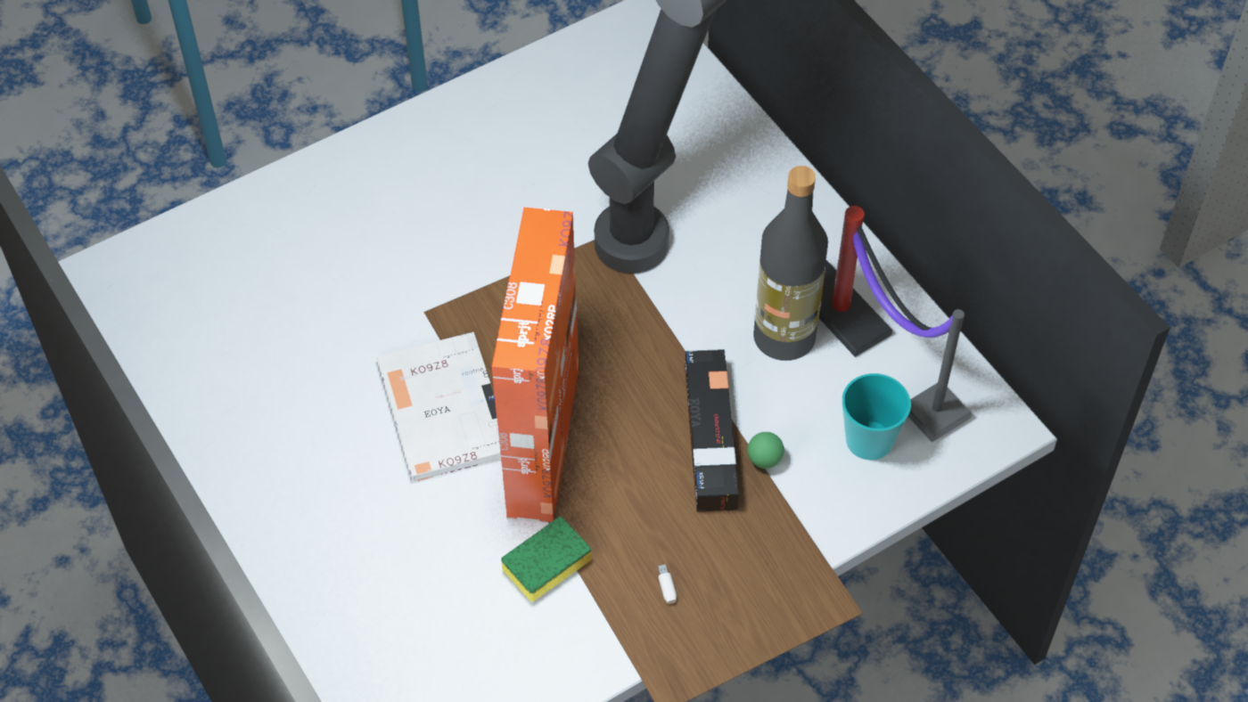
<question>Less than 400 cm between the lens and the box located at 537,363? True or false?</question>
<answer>true</answer>
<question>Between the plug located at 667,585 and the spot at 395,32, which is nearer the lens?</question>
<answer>the plug located at 667,585</answer>
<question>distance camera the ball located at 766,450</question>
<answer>approximately 233 cm</answer>
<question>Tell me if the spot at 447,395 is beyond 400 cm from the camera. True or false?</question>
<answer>false</answer>
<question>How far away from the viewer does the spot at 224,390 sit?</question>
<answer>approximately 243 cm</answer>
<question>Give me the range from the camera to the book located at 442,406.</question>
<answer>approximately 240 cm</answer>
